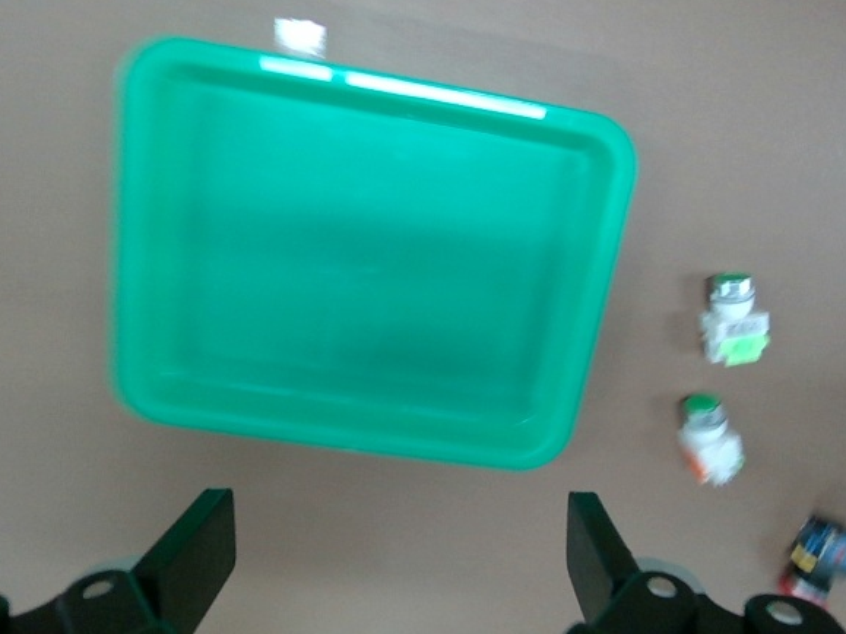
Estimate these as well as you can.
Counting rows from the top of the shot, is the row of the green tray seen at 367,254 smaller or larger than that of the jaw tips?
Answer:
The row number is smaller for the green tray seen at 367,254.
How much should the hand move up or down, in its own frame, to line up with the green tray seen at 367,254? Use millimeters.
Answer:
Move 66 millimeters up.
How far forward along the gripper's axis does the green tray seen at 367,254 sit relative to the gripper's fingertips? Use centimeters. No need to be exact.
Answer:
About 25 centimeters, forward only.
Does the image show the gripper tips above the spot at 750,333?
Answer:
No.
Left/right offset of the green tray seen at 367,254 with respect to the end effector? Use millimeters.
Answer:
Just about 41 millimeters to the left.
